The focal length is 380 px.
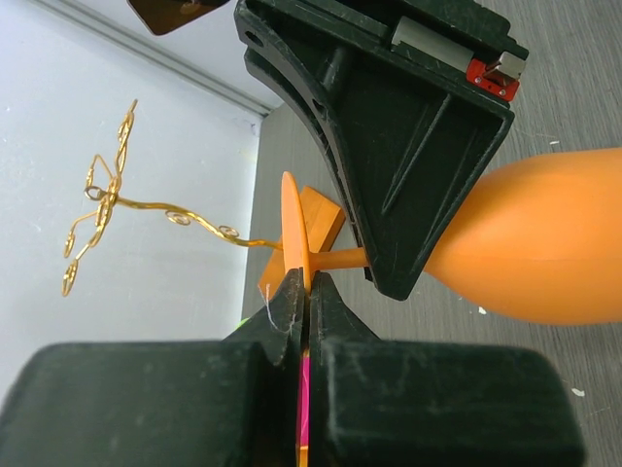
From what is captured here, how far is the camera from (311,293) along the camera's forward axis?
11.9 centimetres

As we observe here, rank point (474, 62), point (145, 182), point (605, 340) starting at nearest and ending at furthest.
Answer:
1. point (474, 62)
2. point (605, 340)
3. point (145, 182)

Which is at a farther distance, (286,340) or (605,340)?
(605,340)

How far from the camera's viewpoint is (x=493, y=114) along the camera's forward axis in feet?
0.424

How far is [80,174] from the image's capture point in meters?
0.679

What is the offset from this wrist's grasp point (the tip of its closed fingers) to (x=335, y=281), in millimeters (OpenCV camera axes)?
(40, 54, 434)

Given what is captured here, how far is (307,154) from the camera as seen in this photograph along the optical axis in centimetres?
73.9

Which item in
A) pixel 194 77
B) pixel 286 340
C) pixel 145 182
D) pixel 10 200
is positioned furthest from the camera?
pixel 194 77

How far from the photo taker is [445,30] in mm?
122

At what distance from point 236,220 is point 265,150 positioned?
6.95 inches

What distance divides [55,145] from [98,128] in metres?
0.083

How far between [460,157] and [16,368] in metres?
0.689

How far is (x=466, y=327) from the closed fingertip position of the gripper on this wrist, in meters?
0.314

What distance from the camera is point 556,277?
134 mm

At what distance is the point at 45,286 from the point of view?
0.607 meters

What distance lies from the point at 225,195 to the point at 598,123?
68.9 centimetres

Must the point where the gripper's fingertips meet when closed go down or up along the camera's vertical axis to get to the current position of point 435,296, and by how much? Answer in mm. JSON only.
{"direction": "down", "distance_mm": 54}

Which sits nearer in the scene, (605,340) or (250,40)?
(250,40)

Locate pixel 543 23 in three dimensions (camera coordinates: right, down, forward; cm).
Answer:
(25.9, -23.6, 42.0)

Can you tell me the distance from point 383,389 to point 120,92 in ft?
2.884

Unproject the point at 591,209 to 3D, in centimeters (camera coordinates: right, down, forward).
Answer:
(9.6, -0.9, 13.0)

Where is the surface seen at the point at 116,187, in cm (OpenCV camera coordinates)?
(-23.3, -5.7, 45.2)

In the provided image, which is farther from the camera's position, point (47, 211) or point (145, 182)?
point (145, 182)

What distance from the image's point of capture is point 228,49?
2.652 feet

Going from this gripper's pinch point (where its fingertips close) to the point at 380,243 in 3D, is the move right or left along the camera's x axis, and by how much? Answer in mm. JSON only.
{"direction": "right", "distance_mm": 29}

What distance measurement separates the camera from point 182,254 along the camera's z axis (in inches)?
30.17

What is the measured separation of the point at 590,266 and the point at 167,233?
28.91 inches
